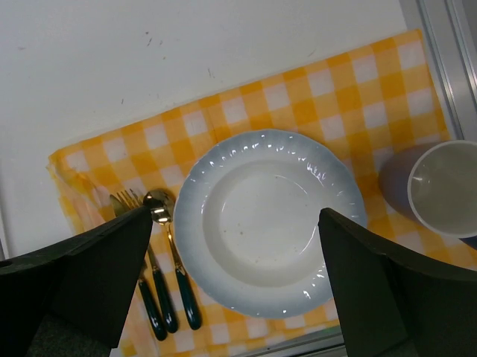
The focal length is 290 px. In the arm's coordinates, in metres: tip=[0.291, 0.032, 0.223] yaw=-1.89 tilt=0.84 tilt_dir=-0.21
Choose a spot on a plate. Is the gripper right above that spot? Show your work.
Plate: at (252, 197)
Going straight down, the gripper lands at: (260, 186)
Error right in the image ≈ -0.010 m
Error up in the image ≈ -0.014 m
Image right, in the arm's axes = (cos(yaw), sin(yaw)) = (cos(-1.89), sin(-1.89)) = (-0.314, -0.949)
Image up, in the arm's axes = (-sin(yaw), cos(yaw)) = (0.949, -0.314)
Move = error right × image right + error up × image up = -0.010 × (-0.314, -0.949) + (-0.014) × (0.949, -0.314) = (-0.010, 0.014) m
Goal = tip + move = (0.291, 0.032) + (-0.010, 0.014) = (0.281, 0.046) m
Length of the move = √((-0.010)² + 0.014²) = 0.017 m
Lined up (within 0.02 m)? 0.017 < 0.02, so yes
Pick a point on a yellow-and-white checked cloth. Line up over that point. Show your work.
Yellow-and-white checked cloth: at (365, 102)
Going straight down, the gripper lands at: (260, 186)
Error right in the image ≈ 0.117 m
Error up in the image ≈ 0.095 m
Image right, in the arm's axes = (cos(yaw), sin(yaw)) = (cos(-1.89), sin(-1.89)) = (-0.314, -0.949)
Image up, in the arm's axes = (-sin(yaw), cos(yaw)) = (0.949, -0.314)
Move = error right × image right + error up × image up = 0.117 × (-0.314, -0.949) + 0.095 × (0.949, -0.314) = (0.053, -0.141) m
Goal = tip + move = (0.291, 0.032) + (0.053, -0.141) = (0.344, -0.109) m
Length of the move = √(0.053² + (-0.141)²) = 0.151 m
Lined up before moving (within 0.02 m)? 0.151 ≥ 0.02, so no
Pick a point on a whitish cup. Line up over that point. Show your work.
Whitish cup: at (428, 181)
Going straight down, the gripper lands at: (260, 186)
Error right in the image ≈ 0.189 m
Error up in the image ≈ 0.006 m
Image right, in the arm's axes = (cos(yaw), sin(yaw)) = (cos(-1.89), sin(-1.89)) = (-0.314, -0.949)
Image up, in the arm's axes = (-sin(yaw), cos(yaw)) = (0.949, -0.314)
Move = error right × image right + error up × image up = 0.189 × (-0.314, -0.949) + 0.006 × (0.949, -0.314) = (-0.054, -0.181) m
Goal = tip + move = (0.291, 0.032) + (-0.054, -0.181) = (0.237, -0.149) m
Length of the move = √((-0.054)² + (-0.181)²) = 0.189 m
Lined up before moving (within 0.02 m)? 0.189 ≥ 0.02, so no
